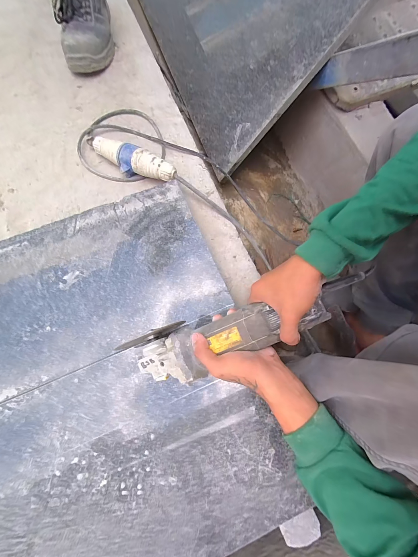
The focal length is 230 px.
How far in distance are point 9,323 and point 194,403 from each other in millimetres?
346

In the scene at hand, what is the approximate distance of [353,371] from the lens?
9.17 inches

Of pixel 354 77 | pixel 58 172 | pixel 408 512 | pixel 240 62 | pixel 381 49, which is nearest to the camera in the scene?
pixel 408 512

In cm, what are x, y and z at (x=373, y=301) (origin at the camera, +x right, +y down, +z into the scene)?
(32.0, 4.6, 45.7)

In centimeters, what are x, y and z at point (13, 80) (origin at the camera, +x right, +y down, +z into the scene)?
(-50.2, -50.8, 60.1)

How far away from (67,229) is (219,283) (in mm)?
310

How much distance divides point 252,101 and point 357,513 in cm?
73.8

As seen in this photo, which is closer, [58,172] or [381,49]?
[381,49]

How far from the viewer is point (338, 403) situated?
283 mm

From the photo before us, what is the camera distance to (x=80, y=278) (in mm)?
426

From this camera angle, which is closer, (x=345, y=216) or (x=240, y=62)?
(x=345, y=216)

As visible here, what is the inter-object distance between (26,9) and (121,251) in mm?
839

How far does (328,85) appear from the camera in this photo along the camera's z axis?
48.2 centimetres

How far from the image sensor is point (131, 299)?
0.42 m

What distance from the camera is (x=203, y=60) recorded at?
690mm

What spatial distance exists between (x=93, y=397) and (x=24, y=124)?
0.64 m

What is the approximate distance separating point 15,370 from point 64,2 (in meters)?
0.82

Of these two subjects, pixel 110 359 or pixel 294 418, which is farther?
pixel 110 359

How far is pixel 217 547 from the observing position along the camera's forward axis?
0.33m

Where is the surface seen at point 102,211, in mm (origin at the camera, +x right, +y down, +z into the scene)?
(-209, -131, 460)

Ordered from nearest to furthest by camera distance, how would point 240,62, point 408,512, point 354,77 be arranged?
point 408,512 < point 354,77 < point 240,62

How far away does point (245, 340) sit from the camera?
0.30 metres

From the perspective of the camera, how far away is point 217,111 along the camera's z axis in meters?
0.66
